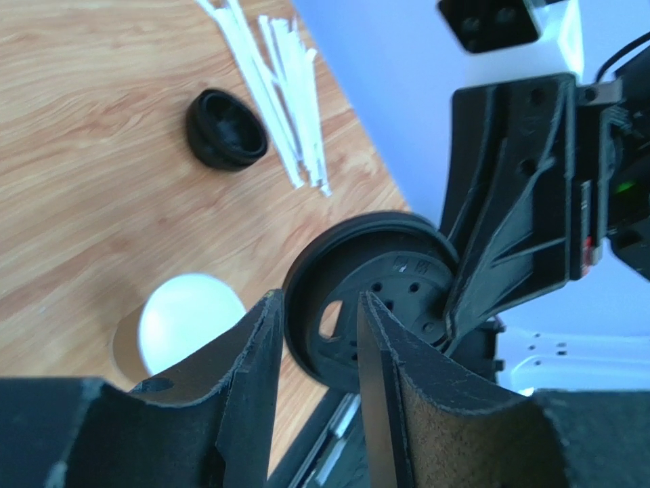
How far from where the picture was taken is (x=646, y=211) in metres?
0.258

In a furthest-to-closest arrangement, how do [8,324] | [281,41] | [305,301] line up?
[281,41] > [8,324] > [305,301]

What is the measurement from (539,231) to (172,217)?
334 millimetres

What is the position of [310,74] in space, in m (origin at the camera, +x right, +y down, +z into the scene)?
(-0.022, -0.251, 0.651)

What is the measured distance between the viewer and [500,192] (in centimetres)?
19.9

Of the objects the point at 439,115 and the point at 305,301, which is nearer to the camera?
the point at 305,301

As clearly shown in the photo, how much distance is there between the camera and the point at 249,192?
512 millimetres

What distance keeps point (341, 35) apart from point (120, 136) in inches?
17.37

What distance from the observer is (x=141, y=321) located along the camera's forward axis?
0.288 meters

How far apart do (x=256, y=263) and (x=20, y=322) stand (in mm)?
229

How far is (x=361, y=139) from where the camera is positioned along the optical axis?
71.3 cm

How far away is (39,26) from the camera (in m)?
0.388

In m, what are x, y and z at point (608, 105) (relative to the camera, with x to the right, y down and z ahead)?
(0.128, -0.063, 0.198)

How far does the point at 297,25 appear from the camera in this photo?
2.211 ft

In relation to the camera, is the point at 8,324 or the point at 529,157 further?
the point at 8,324

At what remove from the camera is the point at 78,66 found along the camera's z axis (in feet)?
1.326

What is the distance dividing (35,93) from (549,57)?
0.389 metres

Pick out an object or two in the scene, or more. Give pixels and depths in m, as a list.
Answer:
- lid (402,285): 0.183 m
